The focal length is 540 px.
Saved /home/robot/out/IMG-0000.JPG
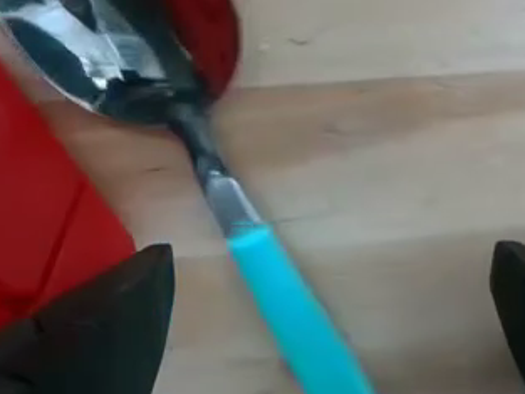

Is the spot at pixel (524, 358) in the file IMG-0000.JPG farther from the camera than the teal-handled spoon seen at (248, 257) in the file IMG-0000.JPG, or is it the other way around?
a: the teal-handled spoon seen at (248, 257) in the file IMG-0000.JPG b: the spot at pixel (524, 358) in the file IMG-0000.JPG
a
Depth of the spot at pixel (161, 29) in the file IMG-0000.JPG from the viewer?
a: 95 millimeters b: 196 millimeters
a
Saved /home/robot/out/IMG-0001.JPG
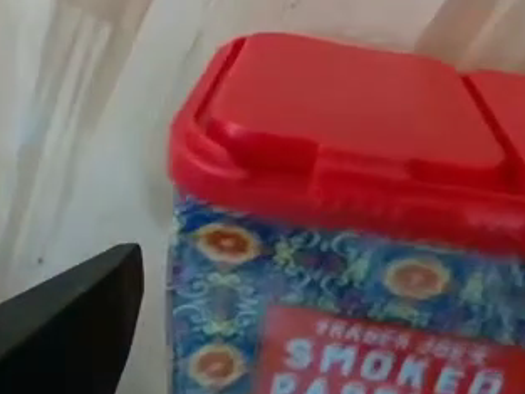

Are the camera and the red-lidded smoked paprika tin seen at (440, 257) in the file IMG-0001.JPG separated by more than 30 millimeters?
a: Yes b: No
a
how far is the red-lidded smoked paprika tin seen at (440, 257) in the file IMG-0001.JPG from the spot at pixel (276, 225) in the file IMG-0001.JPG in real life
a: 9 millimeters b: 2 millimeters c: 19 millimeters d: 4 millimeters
c
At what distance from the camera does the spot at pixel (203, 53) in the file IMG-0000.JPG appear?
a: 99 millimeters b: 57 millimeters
a
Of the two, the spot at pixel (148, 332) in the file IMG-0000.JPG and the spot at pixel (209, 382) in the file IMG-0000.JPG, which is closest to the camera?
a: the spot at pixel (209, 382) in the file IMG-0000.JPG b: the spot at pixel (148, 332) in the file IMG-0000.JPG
b
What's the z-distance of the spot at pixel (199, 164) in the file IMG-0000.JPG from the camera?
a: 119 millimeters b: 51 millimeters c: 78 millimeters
a
